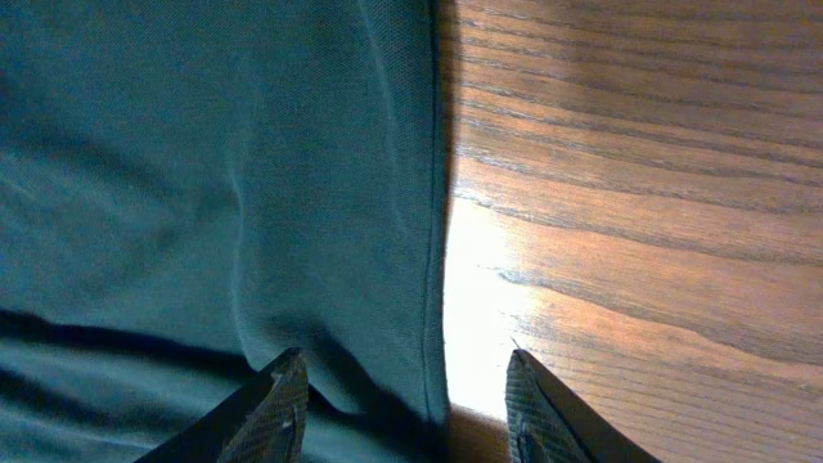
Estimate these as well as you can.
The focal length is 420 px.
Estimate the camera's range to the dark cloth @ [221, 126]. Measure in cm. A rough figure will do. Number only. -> 17
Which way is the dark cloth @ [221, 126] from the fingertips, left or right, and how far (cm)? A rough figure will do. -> 8 to the left
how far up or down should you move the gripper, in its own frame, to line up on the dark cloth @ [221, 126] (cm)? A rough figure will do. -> 4 up
